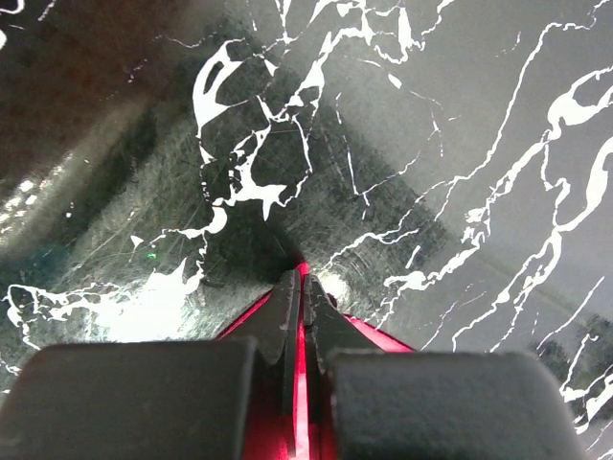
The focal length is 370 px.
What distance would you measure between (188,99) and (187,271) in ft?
0.201

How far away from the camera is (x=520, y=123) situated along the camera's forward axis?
15.7 centimetres

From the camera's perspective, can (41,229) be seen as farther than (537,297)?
No

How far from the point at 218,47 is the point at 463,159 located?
0.104 metres

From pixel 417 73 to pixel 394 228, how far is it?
61mm

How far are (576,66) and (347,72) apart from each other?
0.103 meters

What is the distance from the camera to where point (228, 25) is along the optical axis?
115 mm

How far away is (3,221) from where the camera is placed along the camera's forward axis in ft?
0.384

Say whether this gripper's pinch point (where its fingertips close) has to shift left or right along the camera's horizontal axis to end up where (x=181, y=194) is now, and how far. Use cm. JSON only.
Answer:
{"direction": "left", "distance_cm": 4.2}

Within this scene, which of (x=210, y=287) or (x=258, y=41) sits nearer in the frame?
(x=258, y=41)

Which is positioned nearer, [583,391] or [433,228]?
[433,228]

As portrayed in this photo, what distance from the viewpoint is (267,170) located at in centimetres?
13.4

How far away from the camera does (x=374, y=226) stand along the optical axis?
0.155 metres

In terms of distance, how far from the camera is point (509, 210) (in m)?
0.171

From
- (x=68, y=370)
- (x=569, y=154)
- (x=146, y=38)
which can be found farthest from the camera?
(x=569, y=154)

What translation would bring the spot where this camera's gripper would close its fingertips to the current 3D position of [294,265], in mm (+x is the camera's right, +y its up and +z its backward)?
(-4, 6, -2)

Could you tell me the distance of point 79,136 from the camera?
0.115m

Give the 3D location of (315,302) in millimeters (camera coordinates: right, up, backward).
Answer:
(2, -20, -107)

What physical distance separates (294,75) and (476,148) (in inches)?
3.25

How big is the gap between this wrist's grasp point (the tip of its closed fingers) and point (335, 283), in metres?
0.017

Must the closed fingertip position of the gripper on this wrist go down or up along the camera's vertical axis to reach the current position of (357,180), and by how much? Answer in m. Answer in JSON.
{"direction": "up", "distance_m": 0.040}

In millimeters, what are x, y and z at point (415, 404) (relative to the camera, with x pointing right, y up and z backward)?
(9, -14, -31)

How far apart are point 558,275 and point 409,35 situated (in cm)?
14.9

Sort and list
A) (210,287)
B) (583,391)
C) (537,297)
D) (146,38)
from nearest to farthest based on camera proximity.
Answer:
(146,38)
(210,287)
(537,297)
(583,391)

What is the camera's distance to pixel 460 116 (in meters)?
0.148

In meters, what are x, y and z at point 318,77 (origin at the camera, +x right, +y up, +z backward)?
(0.004, 0.054, -0.128)

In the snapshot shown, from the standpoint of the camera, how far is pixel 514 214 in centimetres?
17.3
